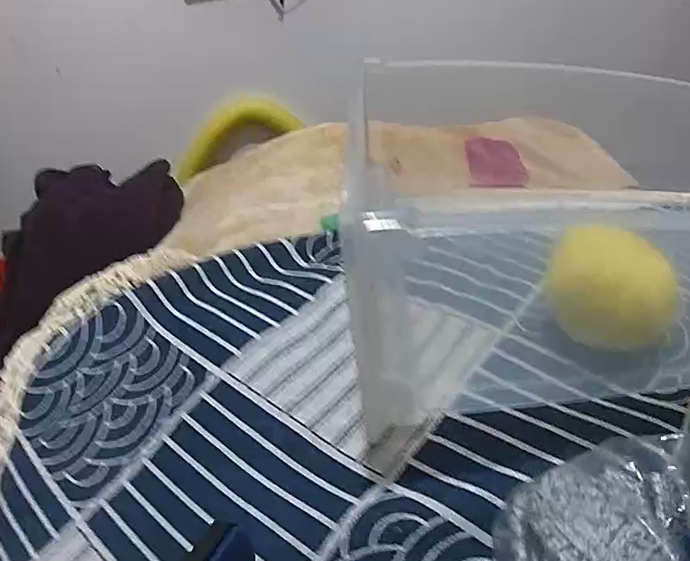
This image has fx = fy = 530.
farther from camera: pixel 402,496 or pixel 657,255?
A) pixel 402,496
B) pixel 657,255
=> A)
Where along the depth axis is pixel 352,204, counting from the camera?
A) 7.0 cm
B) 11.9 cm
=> B)
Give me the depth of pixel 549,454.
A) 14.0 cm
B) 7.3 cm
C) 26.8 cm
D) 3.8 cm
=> A)
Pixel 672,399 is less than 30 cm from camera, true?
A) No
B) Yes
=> B)
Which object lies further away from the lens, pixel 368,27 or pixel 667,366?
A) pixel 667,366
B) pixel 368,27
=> B)
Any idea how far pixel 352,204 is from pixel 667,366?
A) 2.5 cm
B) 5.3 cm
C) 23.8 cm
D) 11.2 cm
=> D)
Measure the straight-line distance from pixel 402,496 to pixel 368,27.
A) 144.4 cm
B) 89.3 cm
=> A)
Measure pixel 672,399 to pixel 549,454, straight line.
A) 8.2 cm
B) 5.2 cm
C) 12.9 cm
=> B)
